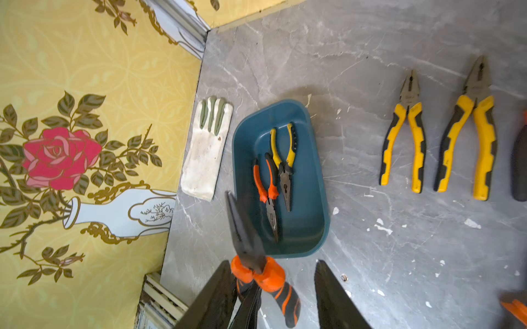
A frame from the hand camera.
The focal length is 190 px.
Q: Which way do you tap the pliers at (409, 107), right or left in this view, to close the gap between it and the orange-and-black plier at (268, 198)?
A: left
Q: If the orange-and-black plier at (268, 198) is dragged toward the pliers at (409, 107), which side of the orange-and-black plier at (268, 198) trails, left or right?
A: left
